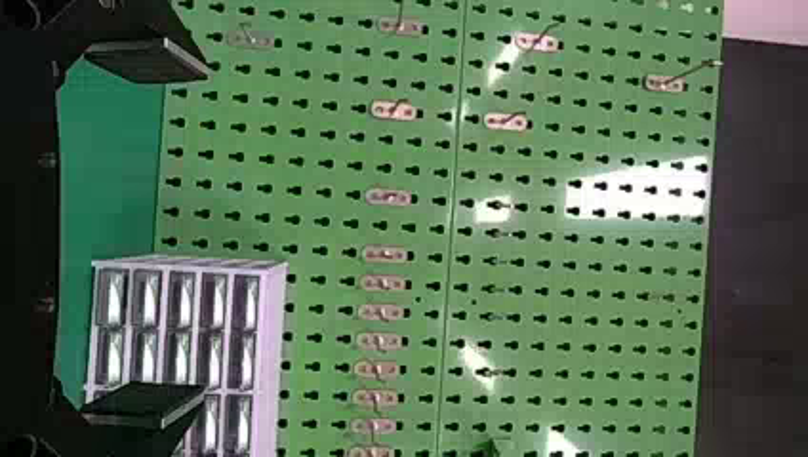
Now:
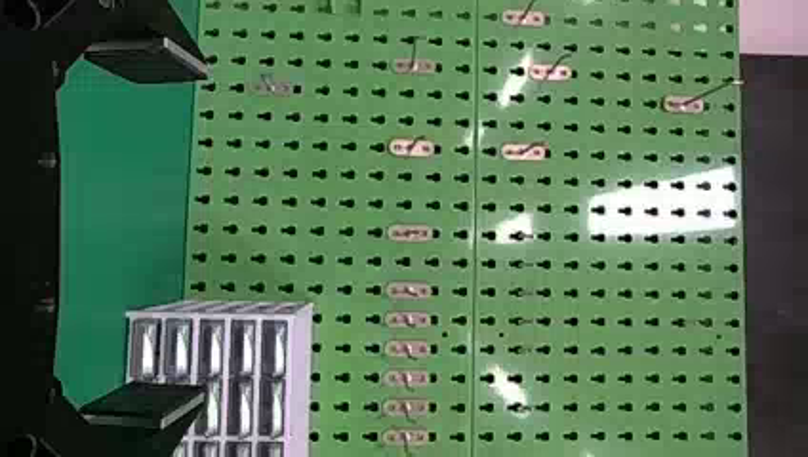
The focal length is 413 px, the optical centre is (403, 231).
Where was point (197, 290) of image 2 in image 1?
[168, 244]
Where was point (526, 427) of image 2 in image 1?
[492, 391]
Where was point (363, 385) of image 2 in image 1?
[334, 346]
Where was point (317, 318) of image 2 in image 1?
[291, 278]
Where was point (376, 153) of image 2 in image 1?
[357, 114]
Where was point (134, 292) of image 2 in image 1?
[102, 239]
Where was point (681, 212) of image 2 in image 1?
[653, 190]
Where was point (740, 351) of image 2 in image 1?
[697, 325]
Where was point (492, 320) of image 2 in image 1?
[465, 287]
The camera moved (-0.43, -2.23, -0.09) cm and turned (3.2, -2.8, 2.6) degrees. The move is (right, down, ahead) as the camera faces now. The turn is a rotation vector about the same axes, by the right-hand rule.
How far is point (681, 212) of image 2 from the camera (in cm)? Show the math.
In image 1: (653, 190)
Lens distortion: small
Corrected for the turn = (653, 190) rotated by (-3.2, 2.8, -2.6) degrees = (678, 200)
Disparity in y = 200 - 212 = -12 px
Pixels from centre = 200 - 231 = -31 px
Depth = (focal length * move down - pixels from centre * move ahead) / disparity = (413 * (-2.23) - (-31) * (-0.09)) / (-12) = (-920.99 - 2.79) / (-12) = -923.78 / (-12) = 77.0 cm
